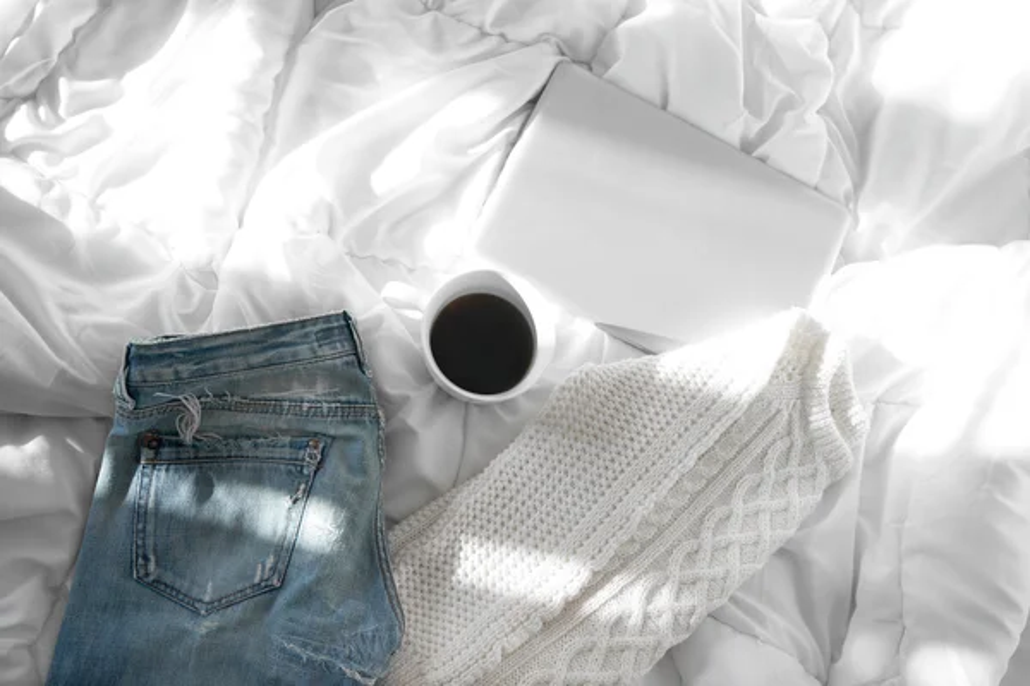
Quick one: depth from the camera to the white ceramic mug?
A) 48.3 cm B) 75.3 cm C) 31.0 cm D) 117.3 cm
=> D)
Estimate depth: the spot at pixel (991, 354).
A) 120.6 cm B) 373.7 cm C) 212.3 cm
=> A)
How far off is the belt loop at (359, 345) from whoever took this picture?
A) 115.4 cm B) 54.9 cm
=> A)
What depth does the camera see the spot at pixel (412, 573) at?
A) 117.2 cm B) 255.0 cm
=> A)
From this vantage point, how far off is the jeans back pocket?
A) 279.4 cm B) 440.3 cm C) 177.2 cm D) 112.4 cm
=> D)
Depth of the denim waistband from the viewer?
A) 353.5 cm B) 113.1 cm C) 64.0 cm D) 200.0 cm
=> B)
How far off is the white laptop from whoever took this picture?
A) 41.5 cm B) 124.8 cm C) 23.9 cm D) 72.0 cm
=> B)
